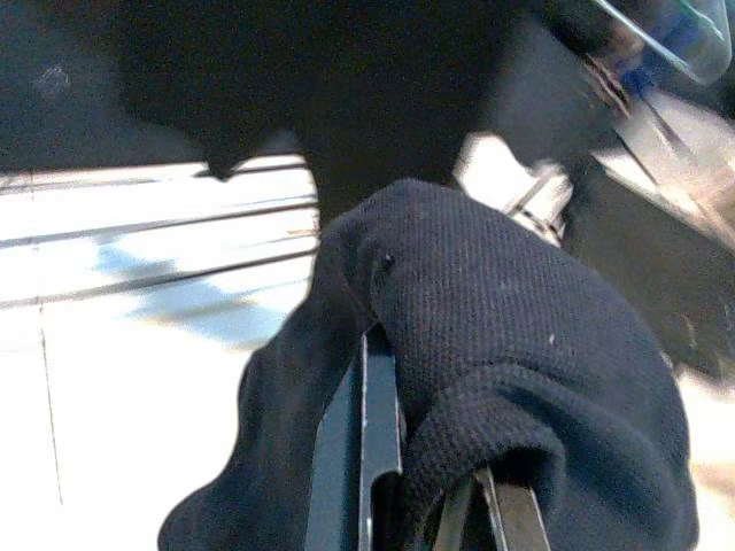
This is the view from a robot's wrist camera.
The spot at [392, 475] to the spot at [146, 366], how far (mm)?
About 864 mm
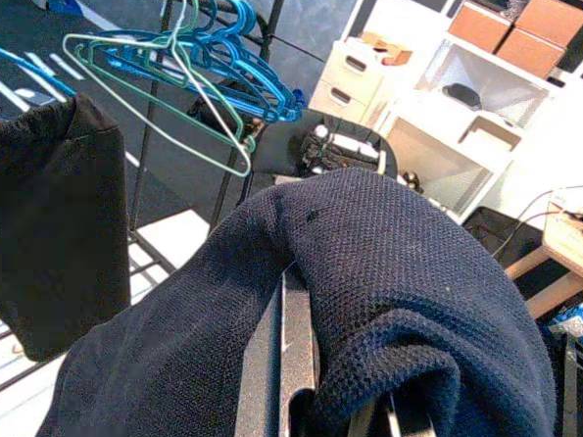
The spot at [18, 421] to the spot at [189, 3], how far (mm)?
About 932 mm
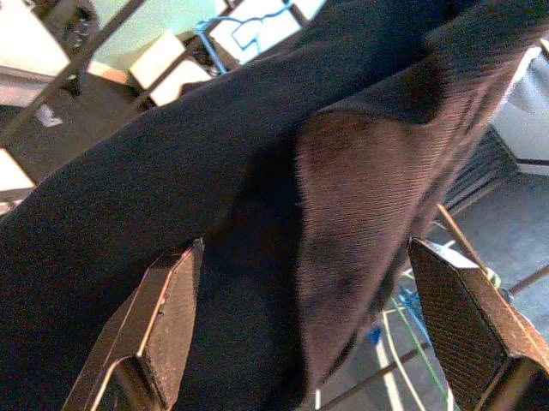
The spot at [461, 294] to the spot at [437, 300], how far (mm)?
About 13 mm
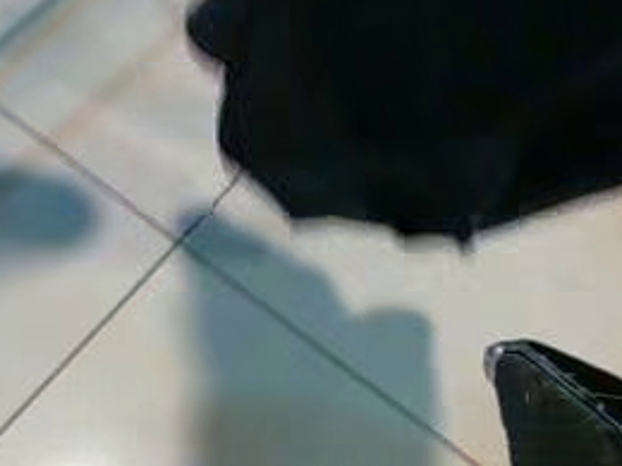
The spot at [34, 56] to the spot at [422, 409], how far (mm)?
About 524 mm
